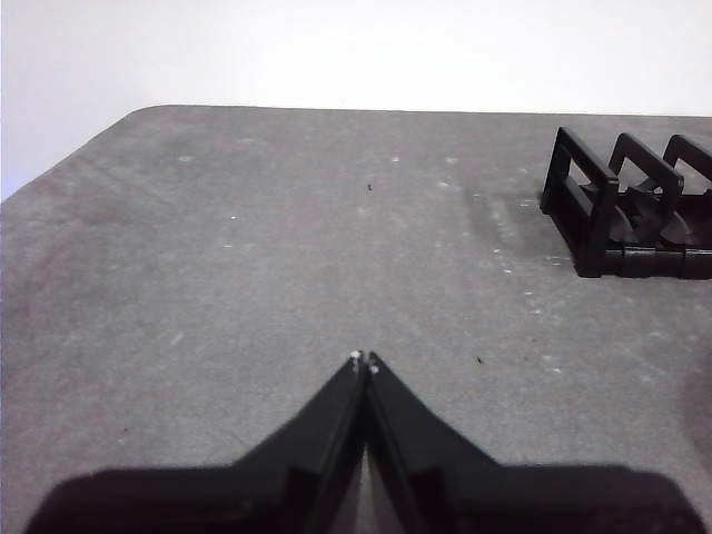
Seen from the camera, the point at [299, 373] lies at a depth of 30cm.
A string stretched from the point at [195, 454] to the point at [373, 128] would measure 52cm.
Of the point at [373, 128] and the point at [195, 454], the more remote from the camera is the point at [373, 128].
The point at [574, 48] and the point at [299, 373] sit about 65cm from each other.
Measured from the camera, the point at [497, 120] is 71cm away.
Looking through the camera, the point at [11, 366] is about 30cm away.
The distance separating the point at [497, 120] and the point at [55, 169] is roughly 55cm.
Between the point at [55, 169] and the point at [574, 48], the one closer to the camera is the point at [55, 169].
